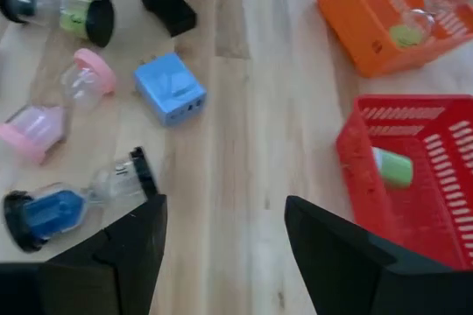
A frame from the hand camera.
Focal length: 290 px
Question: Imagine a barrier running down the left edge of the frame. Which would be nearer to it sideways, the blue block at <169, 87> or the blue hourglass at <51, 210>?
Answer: The blue hourglass.

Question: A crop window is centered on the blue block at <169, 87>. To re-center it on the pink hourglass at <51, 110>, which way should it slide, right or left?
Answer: Left.

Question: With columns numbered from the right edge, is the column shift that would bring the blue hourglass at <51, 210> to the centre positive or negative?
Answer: Negative.

